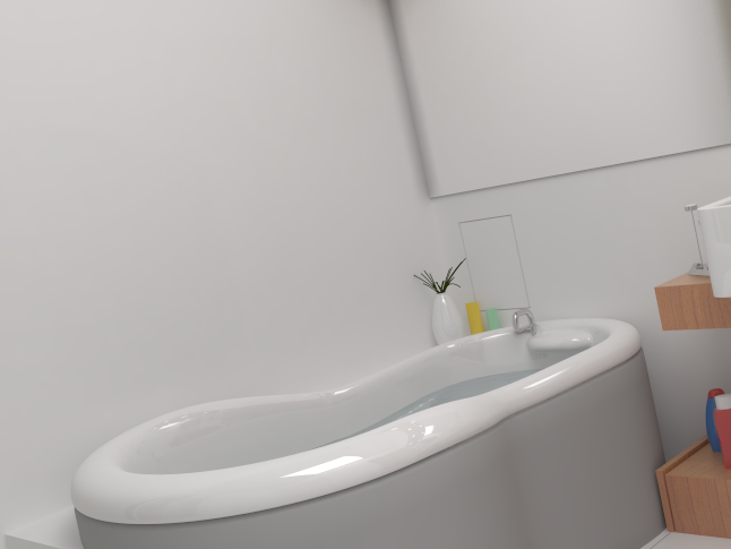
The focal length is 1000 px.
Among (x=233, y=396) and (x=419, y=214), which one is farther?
(x=419, y=214)

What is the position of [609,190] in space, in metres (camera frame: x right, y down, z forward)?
(0.77, -0.27, 3.21)

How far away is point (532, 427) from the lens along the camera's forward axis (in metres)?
2.58

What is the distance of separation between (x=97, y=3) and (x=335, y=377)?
1391mm

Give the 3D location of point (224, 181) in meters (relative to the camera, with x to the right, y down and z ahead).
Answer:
(-0.43, -0.29, 3.07)

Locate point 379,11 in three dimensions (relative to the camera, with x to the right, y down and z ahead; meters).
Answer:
(0.05, -0.95, 3.62)

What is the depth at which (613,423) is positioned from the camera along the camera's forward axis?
9.20ft

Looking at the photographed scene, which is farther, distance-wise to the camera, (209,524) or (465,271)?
(465,271)

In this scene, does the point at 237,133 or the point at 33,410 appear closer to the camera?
the point at 33,410

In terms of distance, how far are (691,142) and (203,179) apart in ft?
4.77

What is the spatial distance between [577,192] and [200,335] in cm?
130

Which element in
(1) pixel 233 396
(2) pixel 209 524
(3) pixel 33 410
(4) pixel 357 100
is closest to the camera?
(2) pixel 209 524

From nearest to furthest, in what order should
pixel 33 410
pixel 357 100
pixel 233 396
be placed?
pixel 33 410 → pixel 233 396 → pixel 357 100

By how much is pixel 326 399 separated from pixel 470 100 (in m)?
1.21

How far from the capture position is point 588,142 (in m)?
3.21

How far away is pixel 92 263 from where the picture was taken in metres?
2.73

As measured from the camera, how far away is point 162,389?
2.86m

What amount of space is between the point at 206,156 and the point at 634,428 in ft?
4.85

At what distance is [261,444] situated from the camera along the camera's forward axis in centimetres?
286

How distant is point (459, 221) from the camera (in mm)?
3661

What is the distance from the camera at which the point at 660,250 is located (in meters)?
3.14

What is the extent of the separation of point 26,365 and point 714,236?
175 cm

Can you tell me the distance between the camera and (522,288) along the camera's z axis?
11.6 ft
